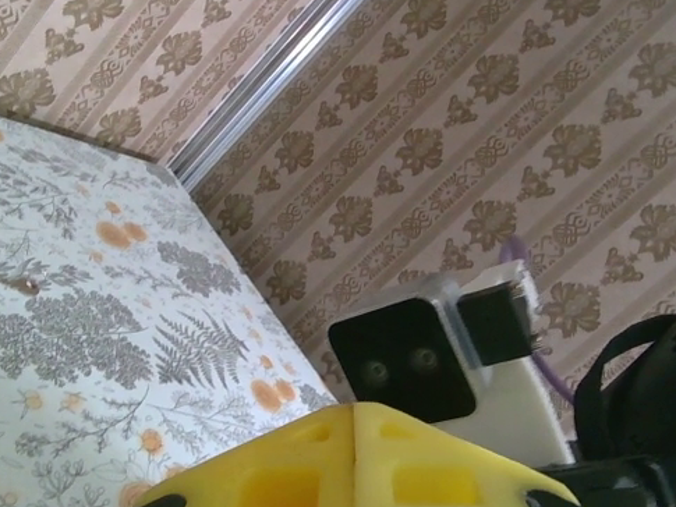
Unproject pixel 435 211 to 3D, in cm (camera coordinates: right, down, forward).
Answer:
(13.0, -5.7, 72.4)

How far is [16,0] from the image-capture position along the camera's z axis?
21.10 inches

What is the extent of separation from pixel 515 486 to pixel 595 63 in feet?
2.336

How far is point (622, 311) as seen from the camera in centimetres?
62.6

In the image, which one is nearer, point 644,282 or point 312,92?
point 644,282

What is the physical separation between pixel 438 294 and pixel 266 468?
0.101m

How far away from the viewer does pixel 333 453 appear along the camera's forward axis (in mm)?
75

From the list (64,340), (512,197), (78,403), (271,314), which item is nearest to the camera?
(78,403)

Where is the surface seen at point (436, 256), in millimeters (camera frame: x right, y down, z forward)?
(131, 4, 719)

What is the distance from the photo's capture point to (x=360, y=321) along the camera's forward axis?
0.573 feet

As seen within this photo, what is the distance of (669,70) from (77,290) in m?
0.685

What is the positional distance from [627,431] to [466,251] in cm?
50.6

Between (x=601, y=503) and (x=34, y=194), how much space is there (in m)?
0.557

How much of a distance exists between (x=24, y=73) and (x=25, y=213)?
7.87 inches

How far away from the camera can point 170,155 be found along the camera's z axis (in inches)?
33.75

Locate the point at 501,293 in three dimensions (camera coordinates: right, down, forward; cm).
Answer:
(4.9, 1.2, 16.2)

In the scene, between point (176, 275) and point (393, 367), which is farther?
point (176, 275)

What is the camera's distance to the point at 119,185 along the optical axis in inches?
26.63

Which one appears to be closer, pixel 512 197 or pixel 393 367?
pixel 393 367

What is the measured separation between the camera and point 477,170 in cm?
70.6

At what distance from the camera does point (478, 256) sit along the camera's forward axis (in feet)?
2.288

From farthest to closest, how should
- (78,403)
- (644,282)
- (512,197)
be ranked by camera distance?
1. (512,197)
2. (644,282)
3. (78,403)

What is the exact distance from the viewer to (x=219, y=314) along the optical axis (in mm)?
639
